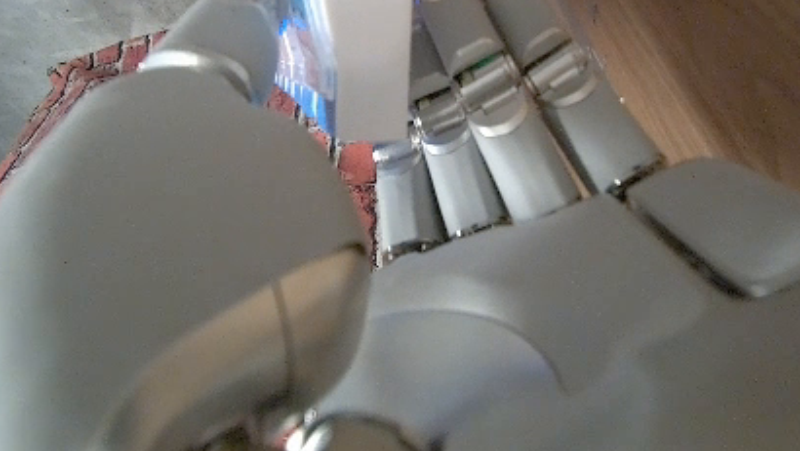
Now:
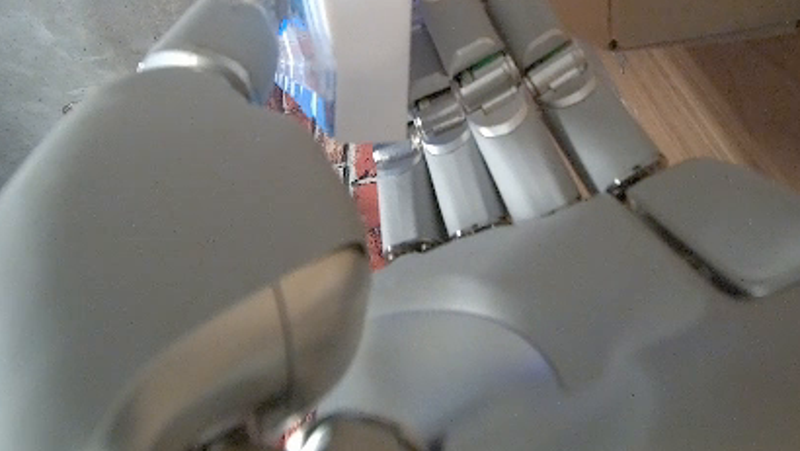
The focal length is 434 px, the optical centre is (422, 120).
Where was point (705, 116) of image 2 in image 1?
[662, 58]
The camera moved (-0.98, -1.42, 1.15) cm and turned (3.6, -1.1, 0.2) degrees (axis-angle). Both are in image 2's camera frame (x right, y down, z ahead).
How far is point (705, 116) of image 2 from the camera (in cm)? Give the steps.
In image 1: (662, 58)
Lens distortion: small
Without the rotation = (662, 58) rotated by (-3.6, 1.1, -0.2) degrees = (671, 84)
Parallax in x = 671 - 705 = -34 px
Pixels from centre = 671 - 422 = 249 px
Depth = (focal length * move right - pixels from centre * move ahead) / parallax = (434 * (-0.98) - 249 * 1.15) / (-34) = (-425.32 - 286.35) / (-34) = -711.67 / (-34) = 20.9 cm
